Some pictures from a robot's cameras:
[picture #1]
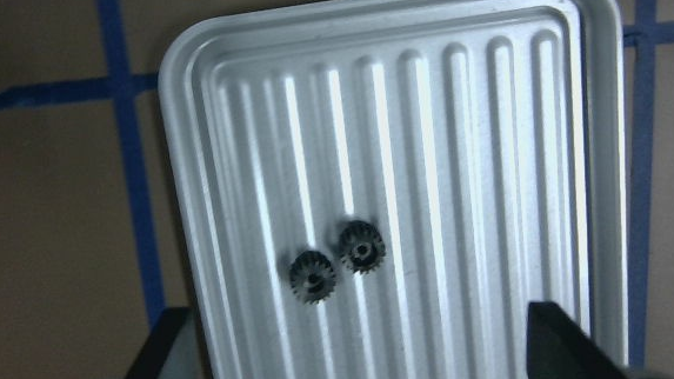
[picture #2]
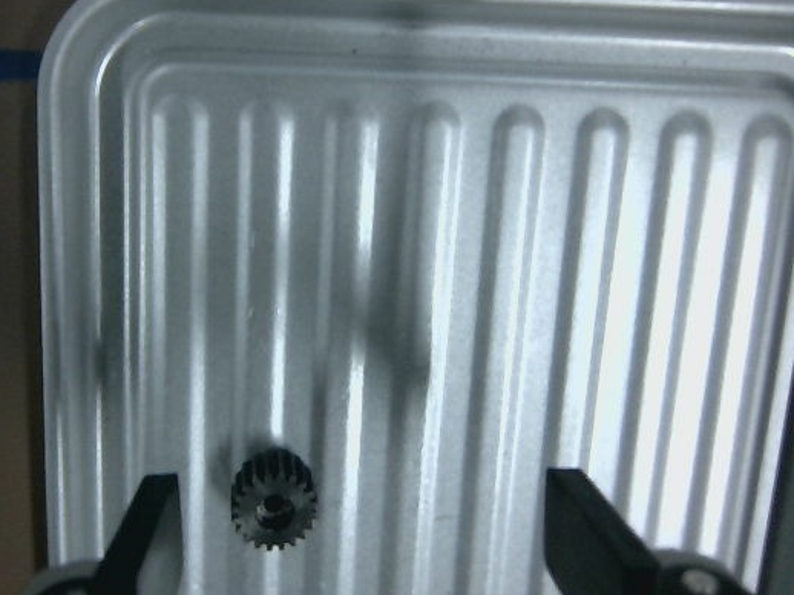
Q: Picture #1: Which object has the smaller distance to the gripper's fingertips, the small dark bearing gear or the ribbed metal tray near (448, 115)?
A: The small dark bearing gear.
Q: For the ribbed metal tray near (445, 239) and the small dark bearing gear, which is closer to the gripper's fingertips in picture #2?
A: The small dark bearing gear.
